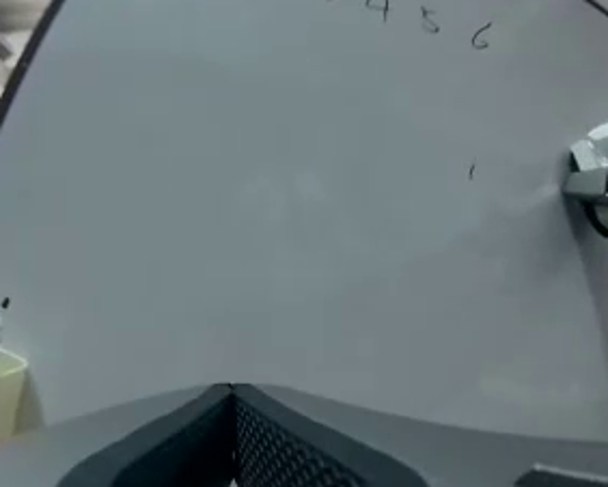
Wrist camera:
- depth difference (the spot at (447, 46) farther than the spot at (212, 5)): 53 mm
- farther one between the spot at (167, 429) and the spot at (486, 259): The spot at (486, 259)
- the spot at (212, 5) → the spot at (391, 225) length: 295 mm
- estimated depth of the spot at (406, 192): 301 mm
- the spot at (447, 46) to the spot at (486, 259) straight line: 246 mm
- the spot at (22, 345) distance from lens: 213 mm
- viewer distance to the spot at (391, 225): 293 mm
